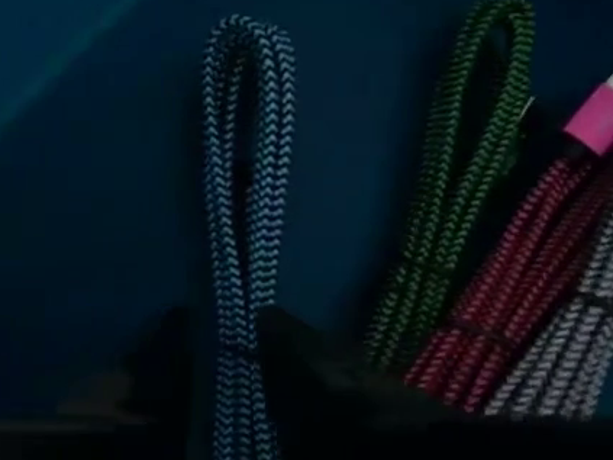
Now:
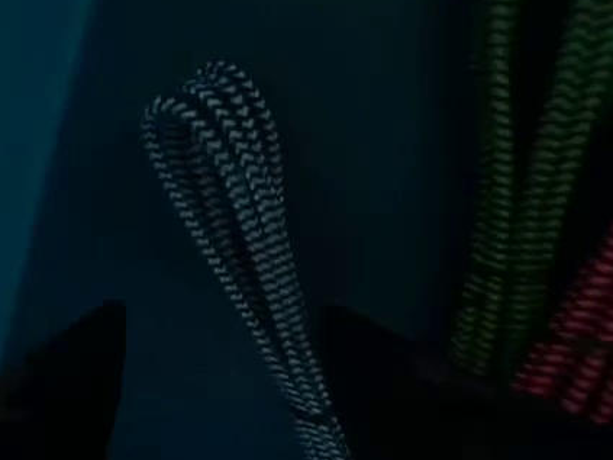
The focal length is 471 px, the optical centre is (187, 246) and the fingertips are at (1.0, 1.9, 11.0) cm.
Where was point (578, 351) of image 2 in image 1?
[465, 340]
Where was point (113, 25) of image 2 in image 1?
out of view
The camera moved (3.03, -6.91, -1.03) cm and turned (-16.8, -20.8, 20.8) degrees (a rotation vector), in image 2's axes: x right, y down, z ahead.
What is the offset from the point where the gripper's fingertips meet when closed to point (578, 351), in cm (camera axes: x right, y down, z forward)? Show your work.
Match in image 1: (465, 340)
Lens distortion: small
Without the rotation = (465, 340) rotated by (16.8, 20.8, -20.8) degrees = (778, 23)
Disparity in y = 23 - 351 = -328 px
Pixels from centre = 23 - 246 = -223 px
Depth = (focal length · move down - pixels from centre · move ahead) / disparity = (471 · (-6.91) - (-223) · (-1.03)) / (-328) = (-3254.61 - 229.69) / (-328) = -3484.3 / (-328) = 10.6 cm
Right of the camera = (x - centre x) · depth / focal length = (578 - 187) · 10.6 / 471 = 8.8 cm
Down from the camera = (y - centre y) · depth / focal length = (351 - 246) · 10.6 / 471 = 2.4 cm
Offset = (right, down, depth) - fingertips = (8.8, 2.4, 10.6) - (1.0, 1.9, 11.0) = (7.8, 0.5, -0.4) cm
Between the fingers? no
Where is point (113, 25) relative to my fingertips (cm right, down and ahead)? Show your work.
Match in image 1: out of view, so can't triangulate
Estimated depth ≈ 11.0 cm
Right of the camera = (x - centre x) · depth / focal length = (113 - 187) · 11.0 / 471 = -1.7 cm
Down from the camera = (y - centre y) · depth / focal length = (25 - 246) · 11.0 / 471 = -5.2 cm
Offset = (right, down, depth) - fingertips = (-1.7, -5.2, 11.0) - (1.0, 1.9, 11.0) = (-2.7, -7.1, 0.0) cm
Between the fingers? no
